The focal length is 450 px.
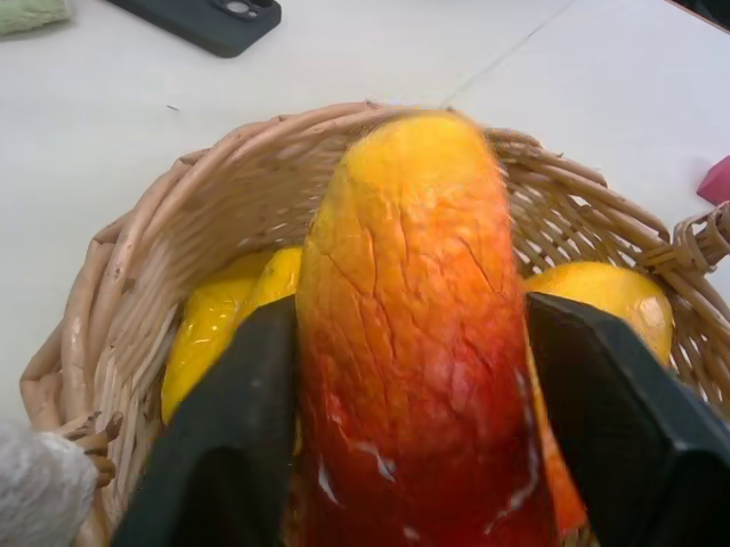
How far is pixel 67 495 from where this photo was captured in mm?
76

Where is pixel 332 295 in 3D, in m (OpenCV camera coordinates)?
(-0.005, 0.004, 0.077)

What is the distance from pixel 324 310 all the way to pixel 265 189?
0.335 feet

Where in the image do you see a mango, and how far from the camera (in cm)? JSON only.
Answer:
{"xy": [416, 331], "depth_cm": 7.3}

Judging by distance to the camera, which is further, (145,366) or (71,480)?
(145,366)

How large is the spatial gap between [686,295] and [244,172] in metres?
0.160

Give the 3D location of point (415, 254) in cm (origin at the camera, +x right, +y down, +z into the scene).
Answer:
(0.9, -0.3, 7.5)

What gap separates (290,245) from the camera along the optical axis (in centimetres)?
19.1

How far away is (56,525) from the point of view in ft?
0.242

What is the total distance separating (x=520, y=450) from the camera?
76 mm

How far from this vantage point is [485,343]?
7.6 centimetres

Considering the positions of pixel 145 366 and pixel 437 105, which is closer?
pixel 145 366

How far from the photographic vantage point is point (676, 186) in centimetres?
34.0

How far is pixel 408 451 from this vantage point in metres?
0.071

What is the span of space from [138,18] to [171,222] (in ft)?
0.934

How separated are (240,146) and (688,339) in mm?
170

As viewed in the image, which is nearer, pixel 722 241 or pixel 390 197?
pixel 390 197

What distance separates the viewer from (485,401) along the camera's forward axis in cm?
7.4
